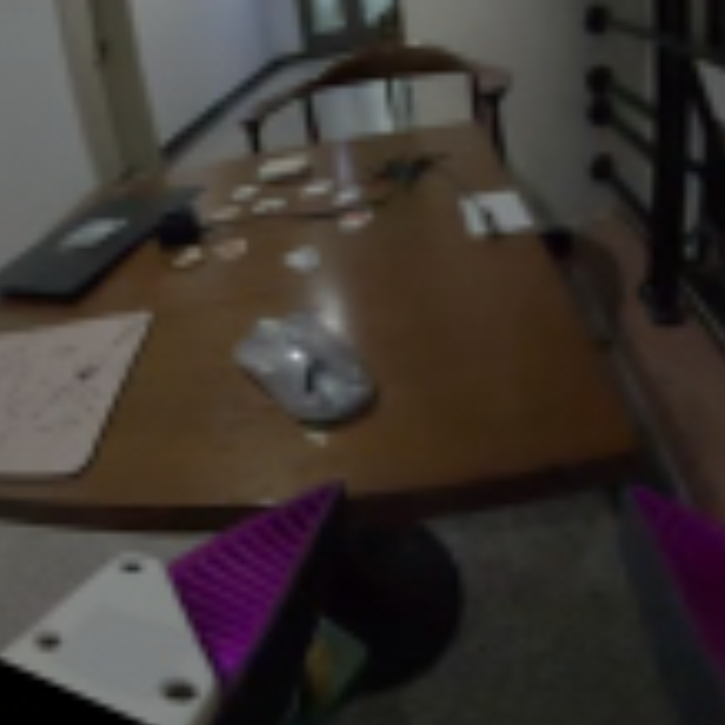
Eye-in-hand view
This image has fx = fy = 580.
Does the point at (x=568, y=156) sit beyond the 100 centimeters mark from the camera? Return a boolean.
True
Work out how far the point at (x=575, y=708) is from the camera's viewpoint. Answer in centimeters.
84.3 centimeters.
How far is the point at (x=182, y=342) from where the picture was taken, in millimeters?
Looks like 498 millimeters.
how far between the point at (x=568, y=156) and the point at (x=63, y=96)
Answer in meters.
Somewhere around 2.549 meters.
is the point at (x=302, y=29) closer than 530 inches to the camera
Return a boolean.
True
